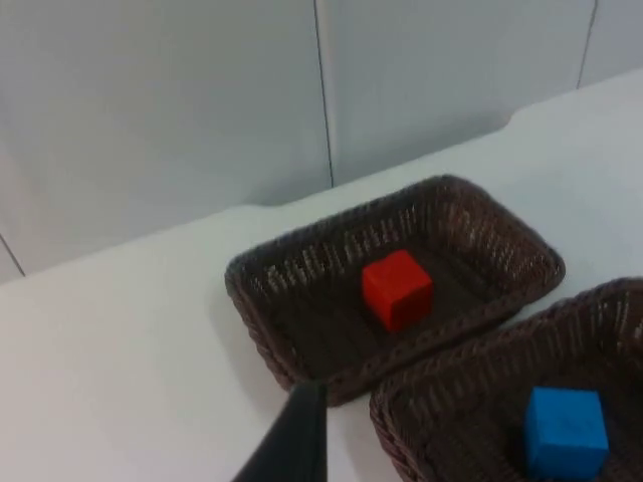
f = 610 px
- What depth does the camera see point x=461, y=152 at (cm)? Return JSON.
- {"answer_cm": 83.6}
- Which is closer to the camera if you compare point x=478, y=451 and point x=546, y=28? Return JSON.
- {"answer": "point x=478, y=451"}
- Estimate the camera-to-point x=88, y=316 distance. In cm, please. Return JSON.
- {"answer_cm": 67.3}
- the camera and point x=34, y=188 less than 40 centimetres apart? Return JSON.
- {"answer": false}
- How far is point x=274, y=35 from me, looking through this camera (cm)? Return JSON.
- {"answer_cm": 66.7}
